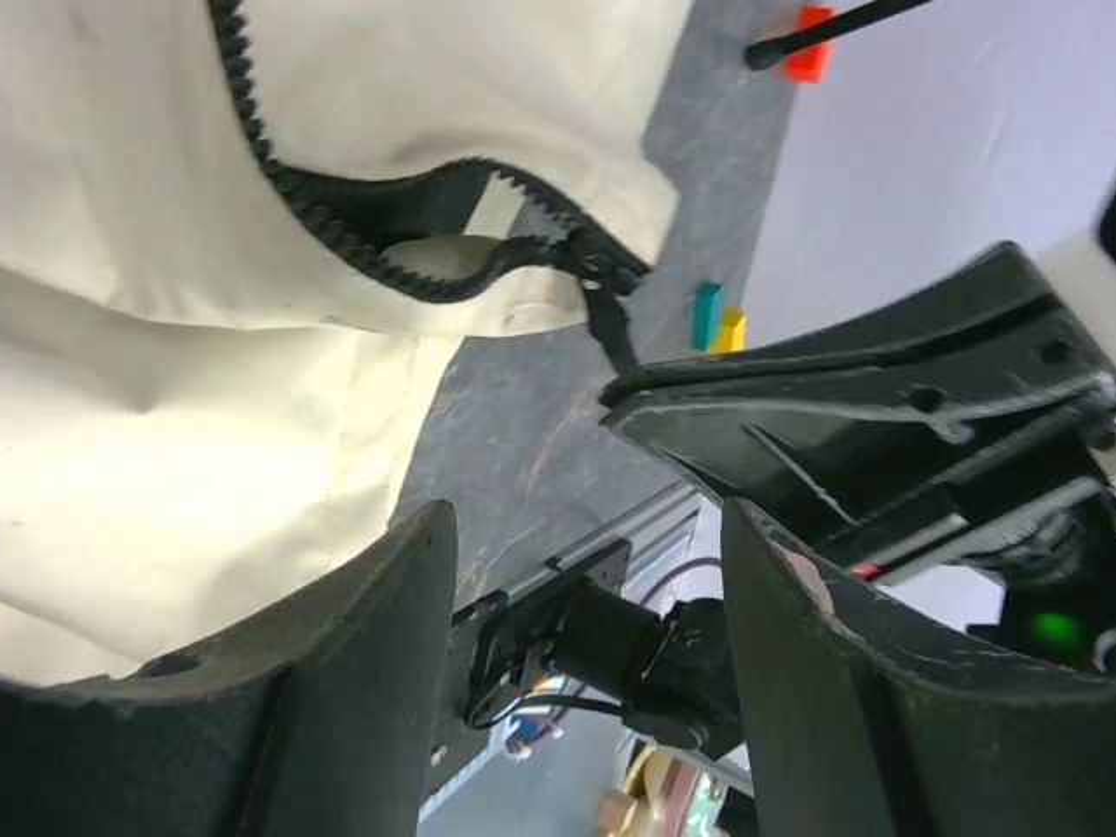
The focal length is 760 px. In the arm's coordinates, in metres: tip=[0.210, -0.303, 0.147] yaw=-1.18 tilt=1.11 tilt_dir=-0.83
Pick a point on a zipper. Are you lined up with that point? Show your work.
Zipper: pixel (586, 253)
Going straight down, the gripper lands at: (191, 382)
Offset right in the picture ≈ 0.058 m
Offset up in the picture ≈ 0.030 m
Picture right, in the arm's axes = (cos(yaw), sin(yaw)) = (cos(-1.18), sin(-1.18)) = (0.381, -0.925)
Picture up, in the arm's axes = (-sin(yaw), cos(yaw)) = (0.925, 0.381)
Move = offset right × picture right + offset up × picture up = 0.058 × (0.381, -0.925) + 0.030 × (0.925, 0.381) = (0.050, -0.042) m
Target = tip + move = (0.210, -0.303) + (0.050, -0.042) = (0.260, -0.345) m
Length of the move = √(0.050² + (-0.042)²) = 0.065 m
Lined up (within 0.02 m)? 0.065 ≥ 0.02, so no
